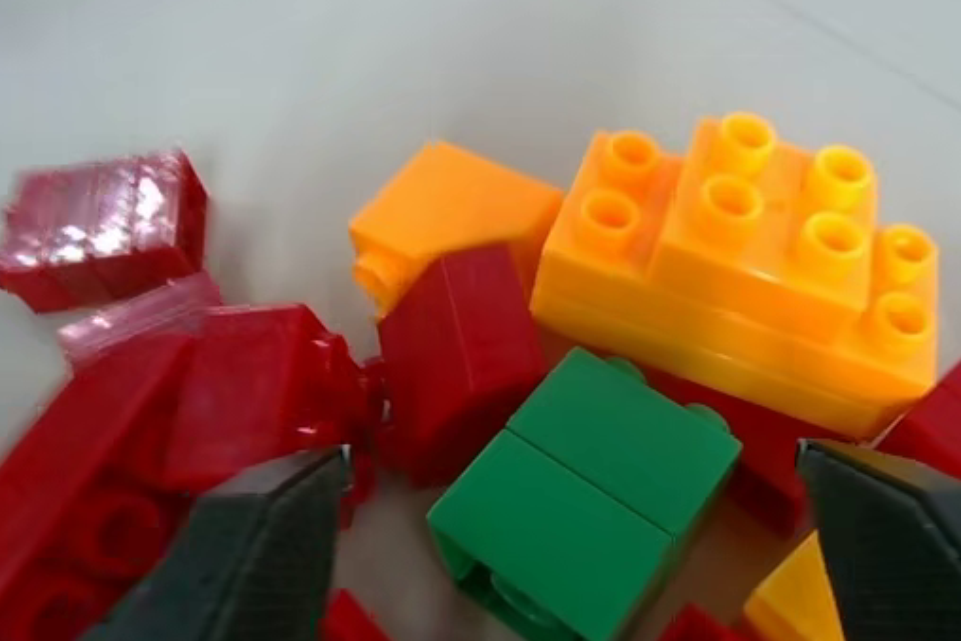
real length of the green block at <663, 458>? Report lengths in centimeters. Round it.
3
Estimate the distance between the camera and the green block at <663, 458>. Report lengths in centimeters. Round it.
11
